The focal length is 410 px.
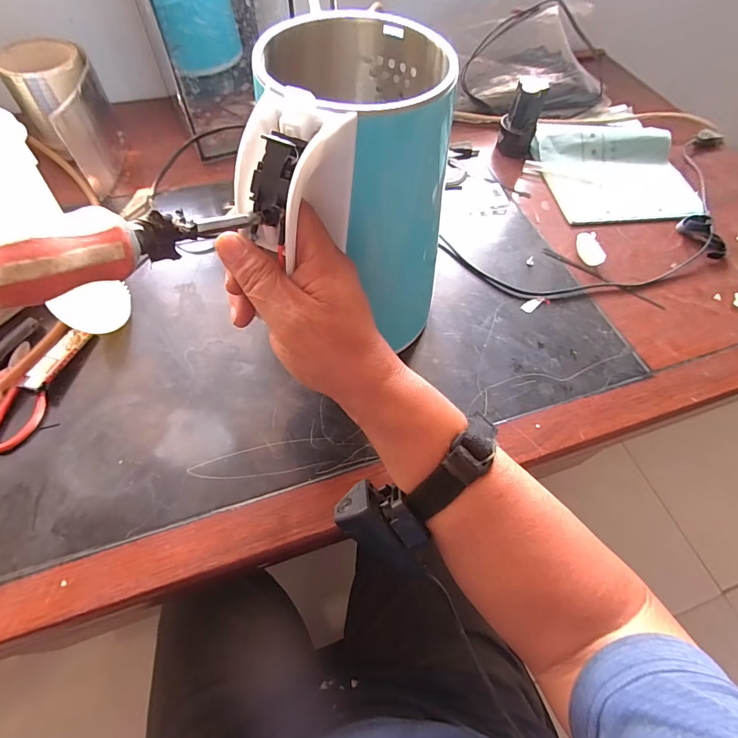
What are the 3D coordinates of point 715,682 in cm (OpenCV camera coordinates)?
(17.0, 15.3, 19.9)

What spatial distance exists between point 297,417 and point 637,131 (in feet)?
2.012

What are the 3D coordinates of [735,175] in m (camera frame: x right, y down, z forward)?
(0.514, -0.271, 0.570)

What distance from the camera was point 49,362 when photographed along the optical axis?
35.8 centimetres

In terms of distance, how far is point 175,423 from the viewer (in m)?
0.351

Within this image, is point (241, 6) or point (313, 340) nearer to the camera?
point (313, 340)

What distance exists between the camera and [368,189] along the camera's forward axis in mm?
271

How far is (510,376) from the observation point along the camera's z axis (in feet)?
1.275

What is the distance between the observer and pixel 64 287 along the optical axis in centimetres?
12.7

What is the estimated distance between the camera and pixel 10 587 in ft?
0.930

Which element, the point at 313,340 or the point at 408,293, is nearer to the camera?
the point at 313,340

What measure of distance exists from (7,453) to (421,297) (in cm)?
37.2

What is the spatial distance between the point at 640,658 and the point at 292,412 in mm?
281

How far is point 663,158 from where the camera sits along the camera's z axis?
1.871ft

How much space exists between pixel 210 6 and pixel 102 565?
524 millimetres

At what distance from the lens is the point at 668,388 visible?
390 millimetres

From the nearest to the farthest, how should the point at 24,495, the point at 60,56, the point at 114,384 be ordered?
the point at 24,495 < the point at 114,384 < the point at 60,56

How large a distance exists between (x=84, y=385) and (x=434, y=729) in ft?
1.330

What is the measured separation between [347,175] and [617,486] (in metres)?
1.071

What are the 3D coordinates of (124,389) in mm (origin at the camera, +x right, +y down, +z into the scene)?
(-222, 19, 368)

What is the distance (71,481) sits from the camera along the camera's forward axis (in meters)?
0.321

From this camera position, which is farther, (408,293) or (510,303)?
(510,303)

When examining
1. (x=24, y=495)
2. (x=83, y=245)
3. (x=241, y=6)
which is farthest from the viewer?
(x=241, y=6)
